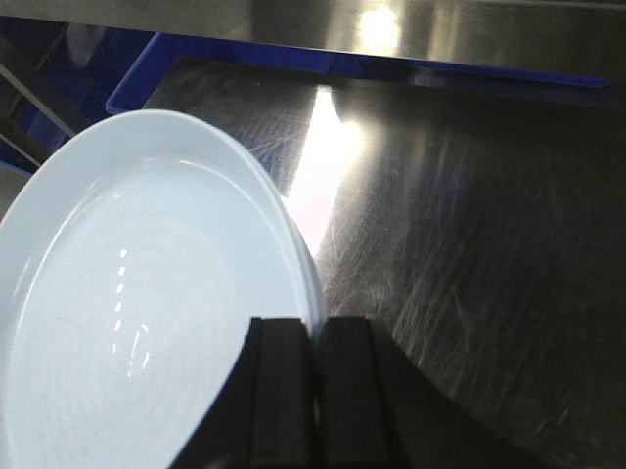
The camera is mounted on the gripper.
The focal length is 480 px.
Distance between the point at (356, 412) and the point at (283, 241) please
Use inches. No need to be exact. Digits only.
3

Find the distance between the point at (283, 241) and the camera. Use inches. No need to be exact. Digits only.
6

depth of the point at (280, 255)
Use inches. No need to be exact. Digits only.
6

